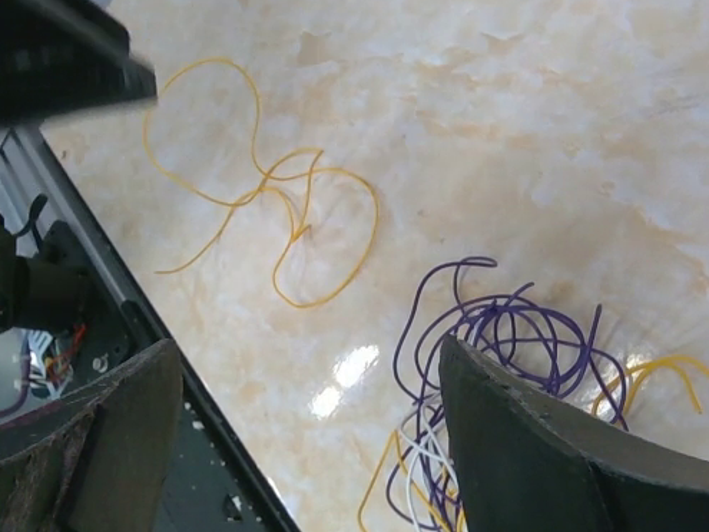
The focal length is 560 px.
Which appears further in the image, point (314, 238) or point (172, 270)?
point (172, 270)

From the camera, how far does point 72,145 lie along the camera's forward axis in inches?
23.32

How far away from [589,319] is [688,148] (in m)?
0.093

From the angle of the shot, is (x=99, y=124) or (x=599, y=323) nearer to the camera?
(x=599, y=323)

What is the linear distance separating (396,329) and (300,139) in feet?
0.538

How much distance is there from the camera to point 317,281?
376 millimetres

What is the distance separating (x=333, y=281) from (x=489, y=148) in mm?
127

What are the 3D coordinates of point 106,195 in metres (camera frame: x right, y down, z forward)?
(-0.242, -0.068, 0.535)

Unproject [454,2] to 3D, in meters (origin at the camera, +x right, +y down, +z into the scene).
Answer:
(0.064, -0.170, 0.366)

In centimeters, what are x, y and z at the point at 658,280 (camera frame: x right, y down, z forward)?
(14.2, 0.7, 27.0)

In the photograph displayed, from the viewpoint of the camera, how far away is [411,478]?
12.28 inches

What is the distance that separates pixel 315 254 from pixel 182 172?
0.567ft

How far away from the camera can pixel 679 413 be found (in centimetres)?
25.3

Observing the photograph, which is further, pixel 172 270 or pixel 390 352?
pixel 172 270

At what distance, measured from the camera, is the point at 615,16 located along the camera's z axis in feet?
1.011

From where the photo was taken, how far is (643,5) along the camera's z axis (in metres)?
0.302

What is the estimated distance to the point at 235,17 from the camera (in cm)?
48.5

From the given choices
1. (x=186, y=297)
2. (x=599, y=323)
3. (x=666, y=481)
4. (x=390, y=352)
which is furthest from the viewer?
(x=186, y=297)

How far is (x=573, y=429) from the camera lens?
0.089 metres

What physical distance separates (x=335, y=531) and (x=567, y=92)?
0.283m

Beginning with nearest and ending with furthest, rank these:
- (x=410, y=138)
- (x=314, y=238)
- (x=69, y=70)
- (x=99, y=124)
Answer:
(x=69, y=70)
(x=410, y=138)
(x=314, y=238)
(x=99, y=124)

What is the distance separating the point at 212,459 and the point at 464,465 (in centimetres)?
30.7

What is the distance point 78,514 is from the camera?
0.262ft
